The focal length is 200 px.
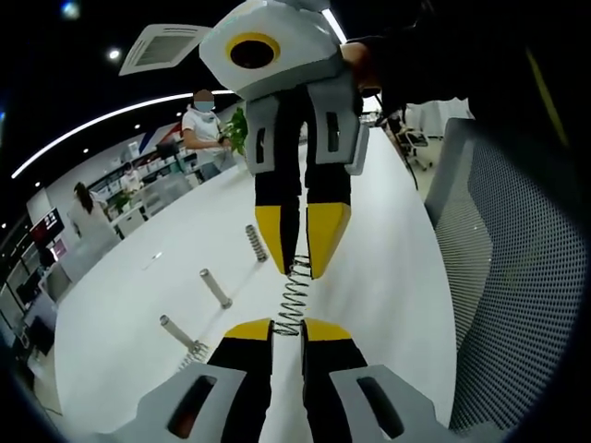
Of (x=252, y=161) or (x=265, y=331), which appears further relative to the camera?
(x=252, y=161)

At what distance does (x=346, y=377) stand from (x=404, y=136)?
3.19 metres

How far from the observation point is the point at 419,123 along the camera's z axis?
2.22 m

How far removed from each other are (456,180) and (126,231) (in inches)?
124.42

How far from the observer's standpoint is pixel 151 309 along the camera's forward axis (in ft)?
0.80

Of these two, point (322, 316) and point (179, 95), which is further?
point (179, 95)

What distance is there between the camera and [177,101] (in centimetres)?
396.6

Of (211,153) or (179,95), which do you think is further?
(179,95)

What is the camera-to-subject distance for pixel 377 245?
24.3cm

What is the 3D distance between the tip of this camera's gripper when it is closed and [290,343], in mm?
65

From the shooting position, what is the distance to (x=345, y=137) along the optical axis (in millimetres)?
97

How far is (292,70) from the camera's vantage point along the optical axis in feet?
0.28

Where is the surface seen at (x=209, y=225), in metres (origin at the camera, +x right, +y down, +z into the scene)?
(-0.216, -0.011, 0.481)

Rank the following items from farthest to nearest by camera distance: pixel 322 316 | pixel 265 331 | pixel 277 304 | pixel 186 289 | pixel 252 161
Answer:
pixel 186 289 → pixel 277 304 → pixel 322 316 → pixel 252 161 → pixel 265 331

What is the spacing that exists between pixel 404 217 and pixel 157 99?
202.12 inches

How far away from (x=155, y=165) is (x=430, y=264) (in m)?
5.74

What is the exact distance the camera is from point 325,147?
10.3 centimetres

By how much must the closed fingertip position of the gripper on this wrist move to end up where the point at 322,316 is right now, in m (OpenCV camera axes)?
(0.027, 0.027, 0.063)

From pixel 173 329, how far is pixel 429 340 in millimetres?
235

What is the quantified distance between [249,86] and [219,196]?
69.1 cm

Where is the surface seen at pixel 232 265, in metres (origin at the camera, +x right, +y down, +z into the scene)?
(-0.094, 0.056, 0.297)

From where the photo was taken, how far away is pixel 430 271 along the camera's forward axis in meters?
0.17

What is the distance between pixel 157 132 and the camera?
4.33 m

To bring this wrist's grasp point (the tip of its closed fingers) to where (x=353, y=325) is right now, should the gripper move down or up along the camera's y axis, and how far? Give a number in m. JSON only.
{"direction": "down", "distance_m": 0.029}

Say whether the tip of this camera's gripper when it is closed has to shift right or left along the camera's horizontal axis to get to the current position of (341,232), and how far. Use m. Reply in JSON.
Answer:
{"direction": "right", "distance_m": 0.025}

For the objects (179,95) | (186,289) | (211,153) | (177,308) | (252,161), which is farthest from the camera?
(179,95)

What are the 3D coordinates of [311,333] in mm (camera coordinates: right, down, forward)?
(10, 50, 85)
